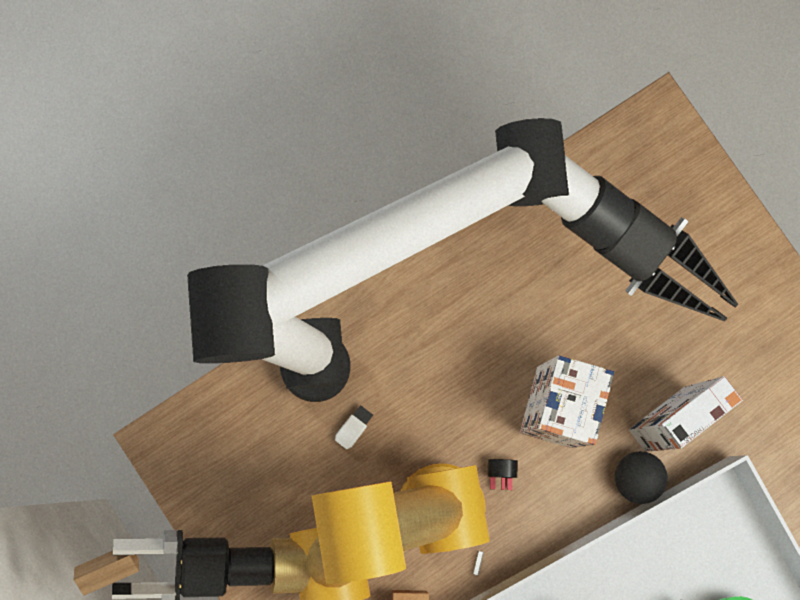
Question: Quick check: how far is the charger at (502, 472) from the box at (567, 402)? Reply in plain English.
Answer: About 0.16 meters, straight-line.

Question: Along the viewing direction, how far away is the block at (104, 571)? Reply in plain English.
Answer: It's about 1.46 meters away.

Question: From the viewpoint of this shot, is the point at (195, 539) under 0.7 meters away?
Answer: No.

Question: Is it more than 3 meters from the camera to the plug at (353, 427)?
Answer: No.

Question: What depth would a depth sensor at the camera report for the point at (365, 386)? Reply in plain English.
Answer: I'd estimate 1.63 meters.

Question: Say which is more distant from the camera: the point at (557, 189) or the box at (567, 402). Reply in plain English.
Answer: The box at (567, 402) is more distant.

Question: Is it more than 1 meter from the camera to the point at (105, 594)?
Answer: Yes.

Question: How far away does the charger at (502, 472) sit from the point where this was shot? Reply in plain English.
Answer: 1.59 meters or so.

